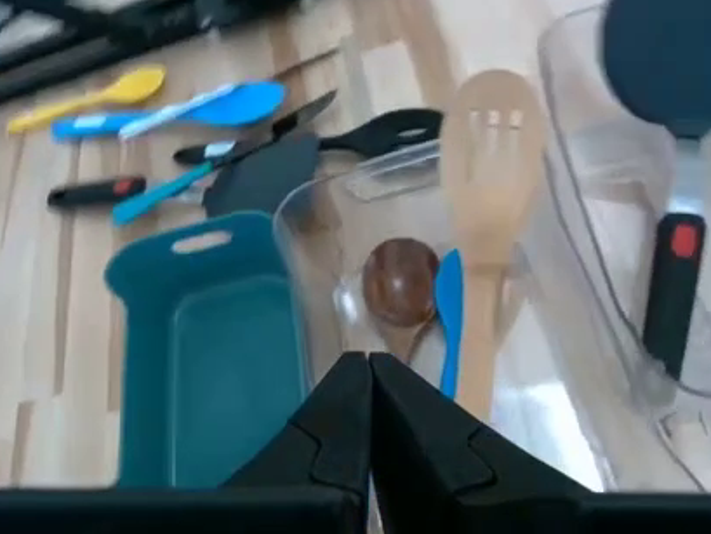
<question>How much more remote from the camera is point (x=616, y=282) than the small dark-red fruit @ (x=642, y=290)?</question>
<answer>I'd need a view that shows the small dark-red fruit, and this one doesn't.</answer>
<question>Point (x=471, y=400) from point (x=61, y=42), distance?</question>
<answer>Approximately 61.3cm.</answer>
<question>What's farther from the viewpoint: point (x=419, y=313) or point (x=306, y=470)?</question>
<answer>I'd go with point (x=419, y=313).</answer>
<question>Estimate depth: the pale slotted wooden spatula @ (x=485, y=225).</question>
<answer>33.6cm or so.</answer>
